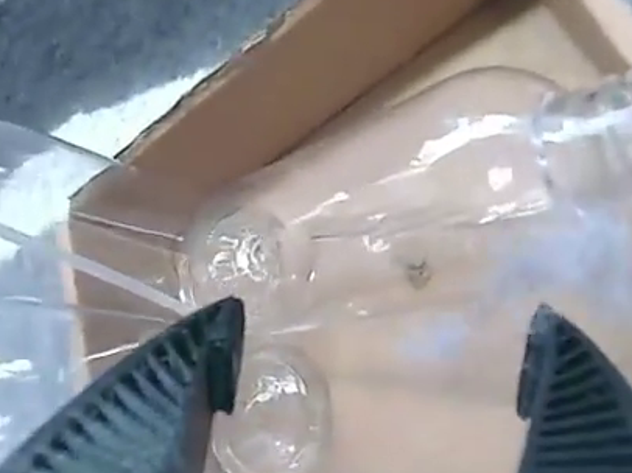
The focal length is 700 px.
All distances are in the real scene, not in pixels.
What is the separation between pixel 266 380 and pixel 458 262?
6.5cm

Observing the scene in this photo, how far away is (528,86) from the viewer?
16.9cm

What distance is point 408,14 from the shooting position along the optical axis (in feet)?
0.584

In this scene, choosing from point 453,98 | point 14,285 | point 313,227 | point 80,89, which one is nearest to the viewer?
point 14,285

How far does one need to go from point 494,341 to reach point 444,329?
0.042 ft

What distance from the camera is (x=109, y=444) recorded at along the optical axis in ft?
0.304

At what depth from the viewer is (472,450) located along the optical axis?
16.2 centimetres

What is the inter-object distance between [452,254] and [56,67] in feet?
0.710

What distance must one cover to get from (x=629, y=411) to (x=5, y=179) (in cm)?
12.4

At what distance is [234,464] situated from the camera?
20.0cm

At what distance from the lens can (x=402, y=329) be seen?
17.9 centimetres

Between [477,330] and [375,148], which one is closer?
[477,330]

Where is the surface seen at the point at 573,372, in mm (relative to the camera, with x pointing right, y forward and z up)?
(39, 110, -21)

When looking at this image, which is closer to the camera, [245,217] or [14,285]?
[14,285]

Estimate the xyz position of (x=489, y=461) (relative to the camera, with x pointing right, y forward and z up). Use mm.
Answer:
(38, 160, -49)

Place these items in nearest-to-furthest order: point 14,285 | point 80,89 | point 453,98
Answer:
point 14,285 < point 453,98 < point 80,89

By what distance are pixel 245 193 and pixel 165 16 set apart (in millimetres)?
98

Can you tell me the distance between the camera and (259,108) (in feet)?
0.634

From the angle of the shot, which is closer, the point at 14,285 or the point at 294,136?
the point at 14,285

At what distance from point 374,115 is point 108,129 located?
127 mm

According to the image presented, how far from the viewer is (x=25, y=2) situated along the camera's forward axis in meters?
0.339

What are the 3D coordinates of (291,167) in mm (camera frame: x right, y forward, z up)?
(-7, 211, 21)

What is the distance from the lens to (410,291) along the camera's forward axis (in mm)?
180
